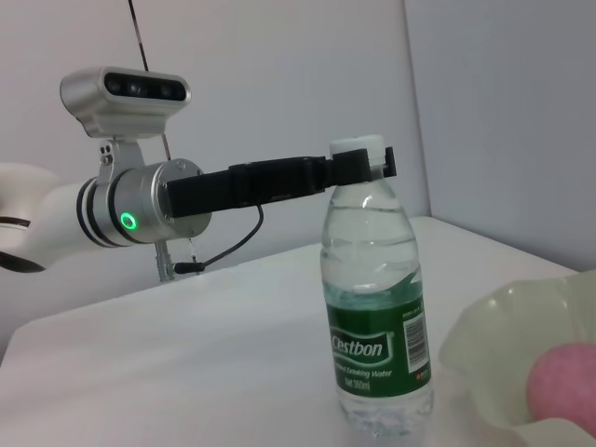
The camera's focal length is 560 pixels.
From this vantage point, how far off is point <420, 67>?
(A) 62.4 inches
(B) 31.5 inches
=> (B) 31.5 inches
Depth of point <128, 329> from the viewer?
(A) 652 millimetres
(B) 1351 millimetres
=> (A) 652 millimetres
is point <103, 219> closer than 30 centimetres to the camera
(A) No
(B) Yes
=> (A) No
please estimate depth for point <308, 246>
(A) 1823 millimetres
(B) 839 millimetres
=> (B) 839 millimetres
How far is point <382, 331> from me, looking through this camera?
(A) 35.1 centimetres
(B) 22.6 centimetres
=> (A) 35.1 centimetres
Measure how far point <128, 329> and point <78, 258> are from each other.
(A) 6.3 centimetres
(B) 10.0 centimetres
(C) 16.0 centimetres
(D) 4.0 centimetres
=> (C) 16.0 centimetres
